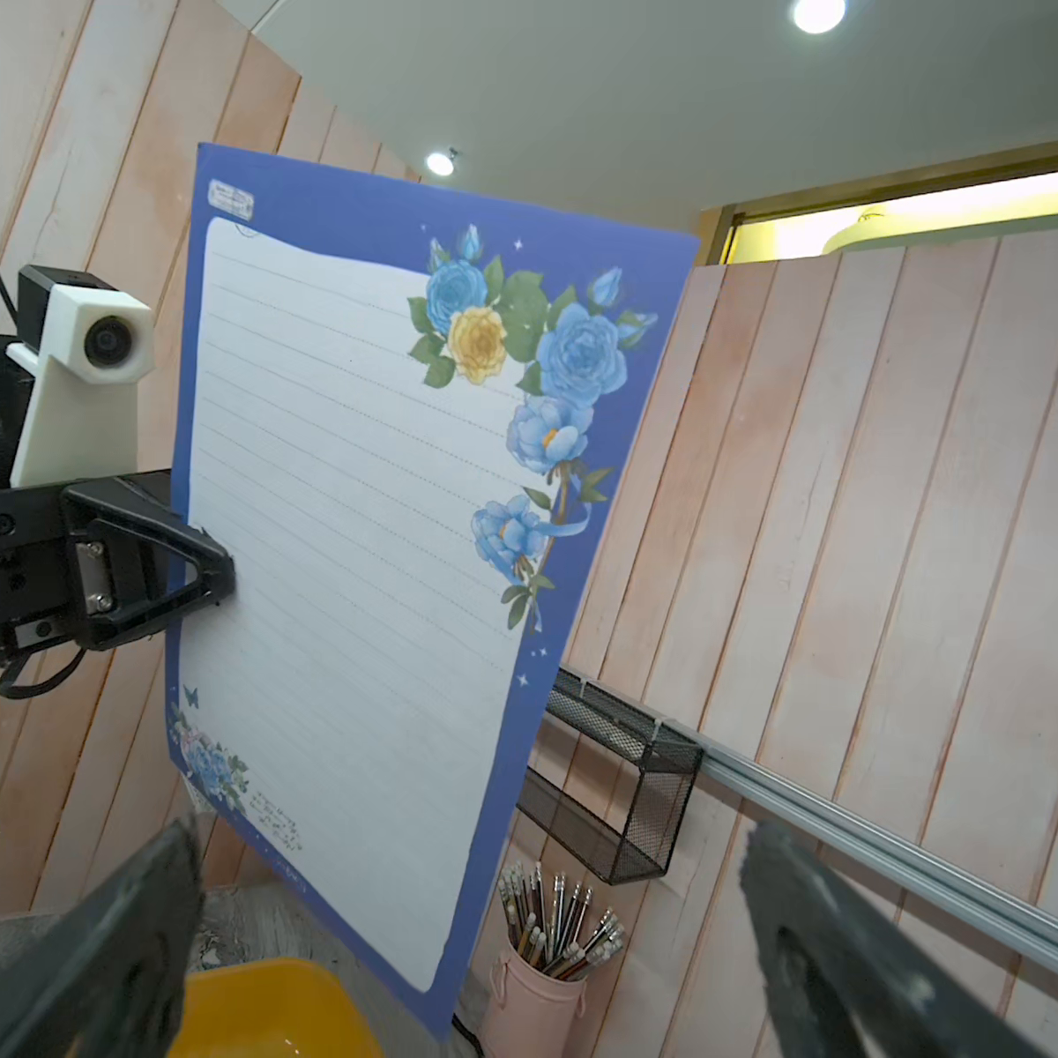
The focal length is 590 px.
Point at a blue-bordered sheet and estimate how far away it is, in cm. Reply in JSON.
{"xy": [429, 336], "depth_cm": 16.8}
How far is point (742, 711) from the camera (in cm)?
63.7
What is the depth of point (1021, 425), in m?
0.543
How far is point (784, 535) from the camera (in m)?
0.644
